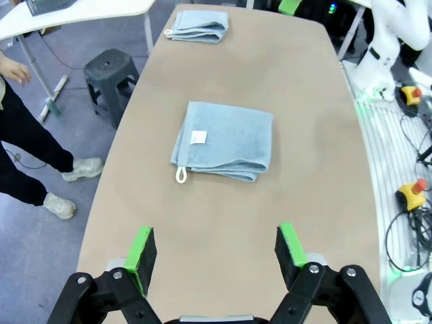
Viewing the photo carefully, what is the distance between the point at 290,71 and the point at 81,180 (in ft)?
4.419

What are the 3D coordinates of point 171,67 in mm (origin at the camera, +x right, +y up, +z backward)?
(-118, 275, -627)

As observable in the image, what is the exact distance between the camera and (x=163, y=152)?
0.500 meters

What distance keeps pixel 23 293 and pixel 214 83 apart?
160.5 centimetres

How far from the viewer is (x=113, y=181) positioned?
46.5 centimetres

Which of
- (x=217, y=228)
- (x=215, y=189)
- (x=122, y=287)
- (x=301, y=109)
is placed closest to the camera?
(x=122, y=287)

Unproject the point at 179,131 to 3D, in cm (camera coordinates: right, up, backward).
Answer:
(-7.6, 7.9, -52.5)

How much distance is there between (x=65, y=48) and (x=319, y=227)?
279.4 cm

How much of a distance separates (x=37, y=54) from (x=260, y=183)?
2966 mm

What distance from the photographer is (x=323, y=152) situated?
0.518m

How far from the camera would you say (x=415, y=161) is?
690mm

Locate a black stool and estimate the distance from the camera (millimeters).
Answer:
(111,75), 1241 millimeters

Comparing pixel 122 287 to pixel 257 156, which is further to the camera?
pixel 257 156

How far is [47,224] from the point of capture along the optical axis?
1.246m

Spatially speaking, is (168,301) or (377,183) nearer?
(168,301)

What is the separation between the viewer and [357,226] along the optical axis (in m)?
0.439

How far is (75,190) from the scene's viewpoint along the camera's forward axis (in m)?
1.359

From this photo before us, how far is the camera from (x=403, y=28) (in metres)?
0.510
